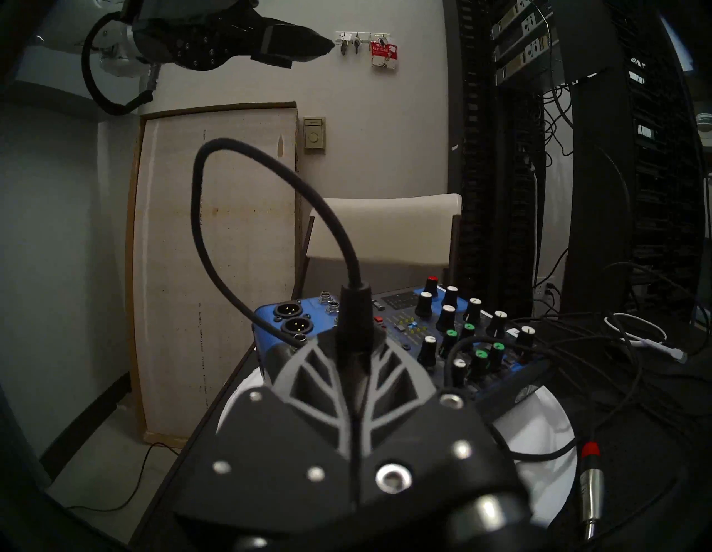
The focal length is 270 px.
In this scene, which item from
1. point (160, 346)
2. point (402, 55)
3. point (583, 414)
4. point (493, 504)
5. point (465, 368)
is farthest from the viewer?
point (402, 55)

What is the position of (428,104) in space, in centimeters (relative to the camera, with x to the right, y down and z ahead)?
(30.2, -65.8, 101.3)

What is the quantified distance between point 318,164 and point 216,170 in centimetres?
37.6

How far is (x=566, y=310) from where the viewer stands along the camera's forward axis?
1.571 ft

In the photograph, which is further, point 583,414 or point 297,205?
point 297,205

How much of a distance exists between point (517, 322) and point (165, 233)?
1066 mm

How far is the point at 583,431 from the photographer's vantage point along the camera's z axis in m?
0.153

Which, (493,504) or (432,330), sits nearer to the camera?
(493,504)

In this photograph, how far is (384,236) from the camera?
2.672ft

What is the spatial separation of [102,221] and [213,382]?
2.628 feet

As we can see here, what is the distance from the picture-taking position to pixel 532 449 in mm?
135

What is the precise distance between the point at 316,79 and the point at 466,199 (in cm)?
73.6

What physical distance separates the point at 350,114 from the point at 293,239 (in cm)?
53.9

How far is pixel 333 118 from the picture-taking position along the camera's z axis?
3.305ft

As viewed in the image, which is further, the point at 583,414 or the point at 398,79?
the point at 398,79

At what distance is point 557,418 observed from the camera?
16.8cm

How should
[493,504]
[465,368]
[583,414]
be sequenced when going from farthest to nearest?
1. [583,414]
2. [465,368]
3. [493,504]

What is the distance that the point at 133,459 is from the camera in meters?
0.757

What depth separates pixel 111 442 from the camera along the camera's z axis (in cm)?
80.1

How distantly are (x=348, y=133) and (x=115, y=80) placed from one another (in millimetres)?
890

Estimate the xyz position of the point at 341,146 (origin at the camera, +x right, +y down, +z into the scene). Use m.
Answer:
(-0.040, -0.481, 1.030)

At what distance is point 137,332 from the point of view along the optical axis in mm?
892

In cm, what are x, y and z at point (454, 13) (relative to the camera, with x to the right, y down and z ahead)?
(39.1, -98.0, 84.7)
